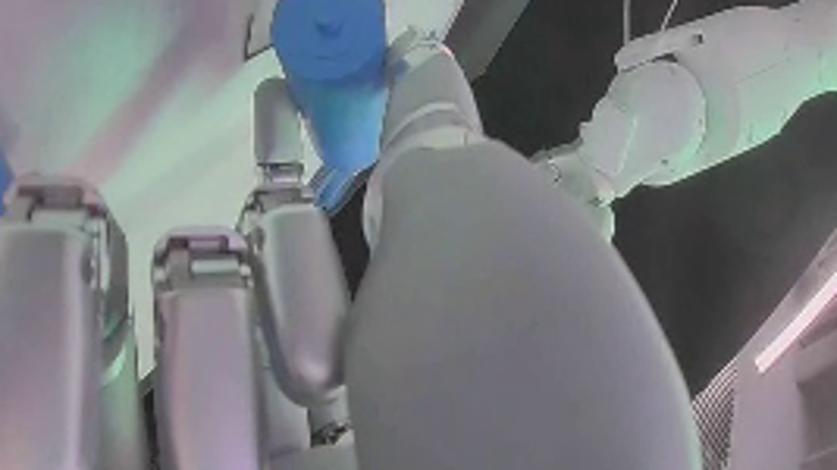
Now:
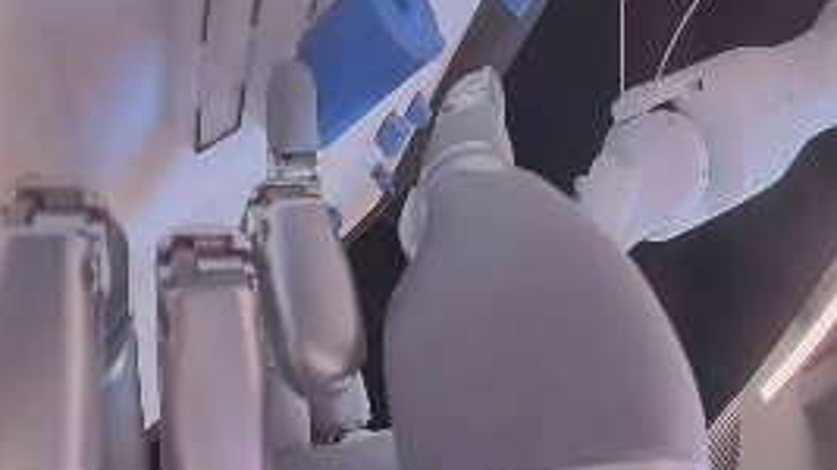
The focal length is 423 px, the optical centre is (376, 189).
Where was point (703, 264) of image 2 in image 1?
[698, 223]
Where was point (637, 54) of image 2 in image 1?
[642, 6]
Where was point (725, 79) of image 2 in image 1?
[725, 36]
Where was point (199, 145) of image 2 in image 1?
[247, 54]
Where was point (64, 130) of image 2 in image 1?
[132, 30]
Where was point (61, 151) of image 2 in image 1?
[127, 51]
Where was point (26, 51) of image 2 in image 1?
out of view
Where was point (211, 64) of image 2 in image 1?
out of view
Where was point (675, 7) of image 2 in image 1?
out of view
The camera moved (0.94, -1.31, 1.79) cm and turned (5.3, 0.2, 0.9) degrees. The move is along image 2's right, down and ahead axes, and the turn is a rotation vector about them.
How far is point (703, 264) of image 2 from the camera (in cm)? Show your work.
Same point in image 1: (698, 223)
Lens distortion: too large to triangulate
Depth by eye ≈ 80.9 cm
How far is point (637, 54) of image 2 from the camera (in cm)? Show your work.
Same point in image 1: (642, 6)
Lens distortion: too large to triangulate
Depth by eye ≈ 61.7 cm
